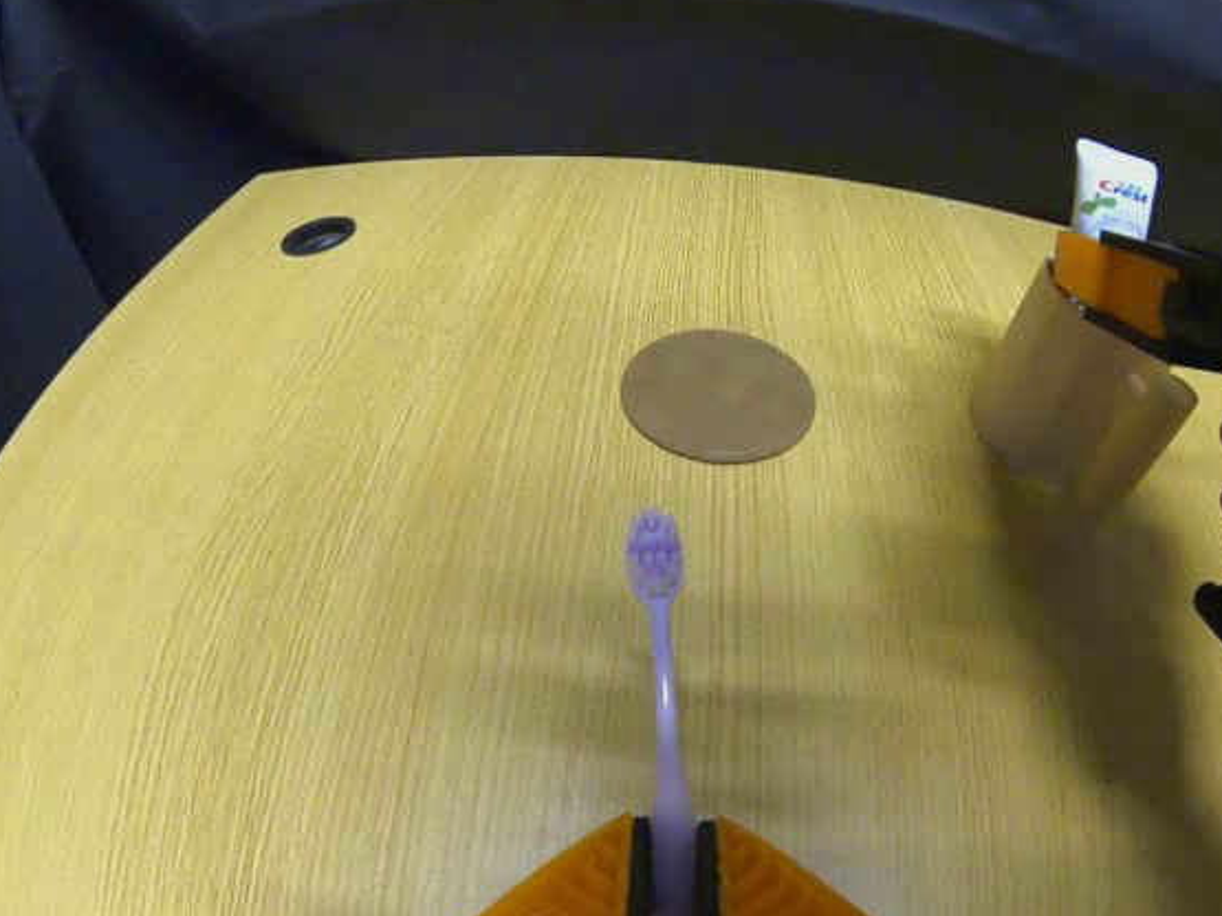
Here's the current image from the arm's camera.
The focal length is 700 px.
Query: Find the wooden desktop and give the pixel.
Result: (208,622)
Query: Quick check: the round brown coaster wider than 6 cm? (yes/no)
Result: yes
